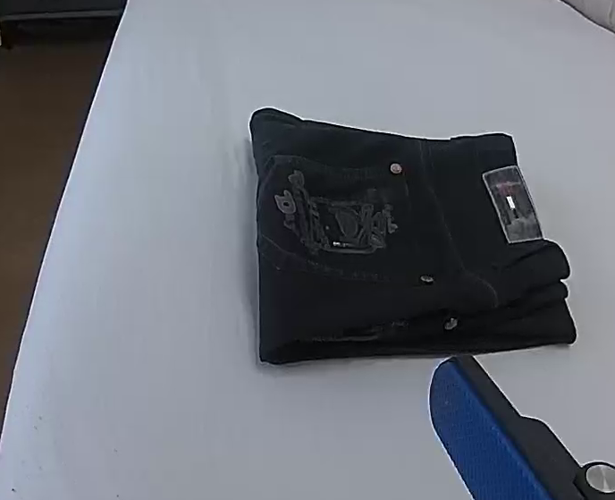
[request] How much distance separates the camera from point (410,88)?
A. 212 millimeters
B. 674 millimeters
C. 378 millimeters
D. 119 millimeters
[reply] B
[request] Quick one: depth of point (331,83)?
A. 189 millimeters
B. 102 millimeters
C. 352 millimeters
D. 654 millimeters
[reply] D
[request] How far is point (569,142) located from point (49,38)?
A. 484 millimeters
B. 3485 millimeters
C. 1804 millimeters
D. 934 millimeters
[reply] C
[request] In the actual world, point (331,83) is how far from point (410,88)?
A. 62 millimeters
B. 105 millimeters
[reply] B
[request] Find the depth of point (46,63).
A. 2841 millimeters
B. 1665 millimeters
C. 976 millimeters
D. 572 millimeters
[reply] B
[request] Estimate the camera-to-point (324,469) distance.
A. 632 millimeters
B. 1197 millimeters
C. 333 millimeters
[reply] C
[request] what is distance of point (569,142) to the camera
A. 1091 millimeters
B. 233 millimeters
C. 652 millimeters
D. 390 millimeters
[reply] C
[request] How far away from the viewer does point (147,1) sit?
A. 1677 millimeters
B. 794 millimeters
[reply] B
